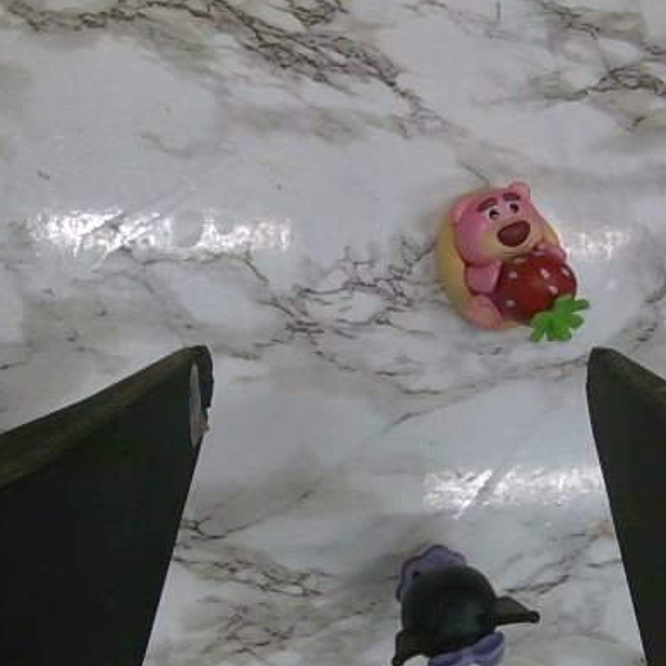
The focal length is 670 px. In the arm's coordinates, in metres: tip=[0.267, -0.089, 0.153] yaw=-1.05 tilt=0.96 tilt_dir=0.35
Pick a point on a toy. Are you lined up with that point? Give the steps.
Toy: at (452, 611)
Where the gripper would land, going straight down: (332, 347)
Error right in the picture ≈ 0.039 m
Error up in the picture ≈ -0.095 m
Picture right, in the arm's axes = (cos(yaw), sin(yaw)) = (cos(-1.05), sin(-1.05)) = (0.498, -0.867)
Picture up, in the arm's axes = (-sin(yaw), cos(yaw)) = (0.867, 0.498)
Move = error right × picture right + error up × picture up = 0.039 × (0.498, -0.867) + (-0.095) × (0.867, 0.498) = (-0.063, -0.081) m
New position = tip + move = (0.267, -0.089) + (-0.063, -0.081) = (0.204, -0.170) m
Length of the move = √((-0.063)² + (-0.081)²) = 0.103 m
Lined up (within 0.02 m)? 0.103 ≥ 0.02, so no
